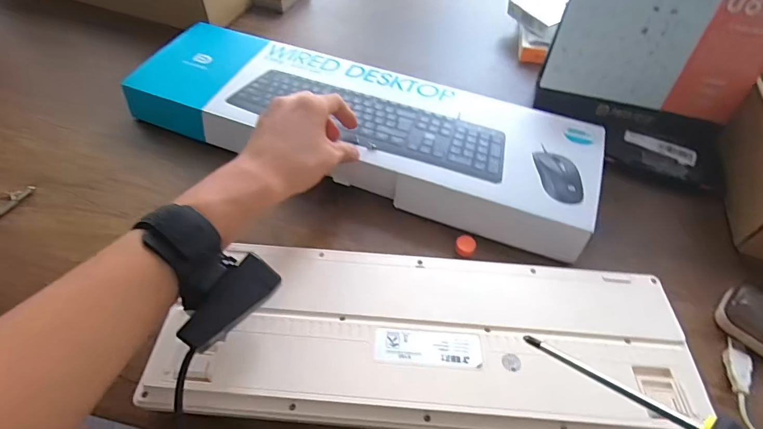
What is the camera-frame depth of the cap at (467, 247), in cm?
40.0
